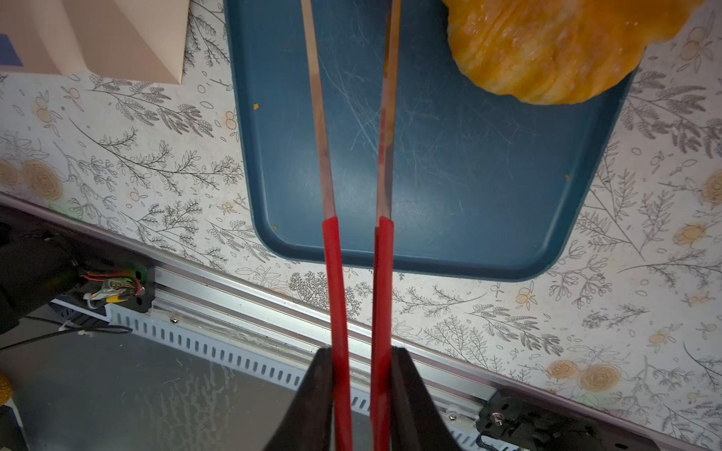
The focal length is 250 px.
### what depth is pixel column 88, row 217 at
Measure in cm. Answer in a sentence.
Pixel column 88, row 217 sits about 26.9 centimeters away.

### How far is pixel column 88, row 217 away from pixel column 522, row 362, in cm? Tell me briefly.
Straight line: 49.3 centimeters.

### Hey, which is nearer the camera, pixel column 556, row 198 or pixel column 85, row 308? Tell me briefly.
Closer: pixel column 556, row 198

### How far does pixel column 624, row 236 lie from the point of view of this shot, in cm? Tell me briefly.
Maybe 21.7 centimeters.

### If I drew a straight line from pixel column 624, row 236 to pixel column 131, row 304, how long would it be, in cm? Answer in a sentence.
It's about 50.7 centimeters.

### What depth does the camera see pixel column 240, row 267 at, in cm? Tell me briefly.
Estimated at 27.4 centimeters.

